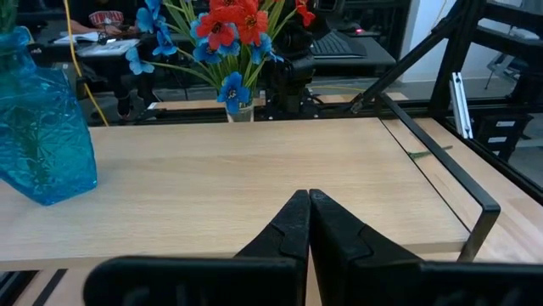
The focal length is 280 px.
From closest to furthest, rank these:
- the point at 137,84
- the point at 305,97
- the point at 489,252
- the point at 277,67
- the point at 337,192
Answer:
the point at 337,192 → the point at 489,252 → the point at 277,67 → the point at 305,97 → the point at 137,84

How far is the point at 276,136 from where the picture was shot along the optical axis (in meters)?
0.319

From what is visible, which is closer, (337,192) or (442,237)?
(442,237)

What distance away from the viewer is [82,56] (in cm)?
165.5

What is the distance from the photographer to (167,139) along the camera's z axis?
0.317 m

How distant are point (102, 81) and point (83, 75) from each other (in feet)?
2.669

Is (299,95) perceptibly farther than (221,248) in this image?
Yes

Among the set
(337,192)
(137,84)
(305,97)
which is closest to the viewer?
(337,192)

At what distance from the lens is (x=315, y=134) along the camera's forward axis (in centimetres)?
32.1

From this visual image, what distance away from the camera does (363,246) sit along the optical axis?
63 millimetres

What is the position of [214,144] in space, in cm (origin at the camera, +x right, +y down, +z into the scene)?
(-6.6, -1.2, 30.6)

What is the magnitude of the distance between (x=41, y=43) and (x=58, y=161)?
85.79 inches

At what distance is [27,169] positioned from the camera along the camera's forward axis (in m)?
0.205

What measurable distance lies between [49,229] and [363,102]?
620 millimetres

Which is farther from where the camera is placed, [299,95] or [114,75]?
[114,75]

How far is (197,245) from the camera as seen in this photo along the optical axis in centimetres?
19.1

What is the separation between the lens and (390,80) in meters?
0.622

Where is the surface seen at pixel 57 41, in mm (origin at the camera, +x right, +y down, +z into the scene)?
(-1452, -767, 1819)

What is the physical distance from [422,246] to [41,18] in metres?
3.757

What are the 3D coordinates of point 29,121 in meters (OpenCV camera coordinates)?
(-0.170, -0.024, 0.189)

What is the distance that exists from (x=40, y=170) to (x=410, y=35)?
3.321m

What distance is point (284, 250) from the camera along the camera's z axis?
0.061 metres

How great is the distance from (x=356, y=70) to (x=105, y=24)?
93.35 inches
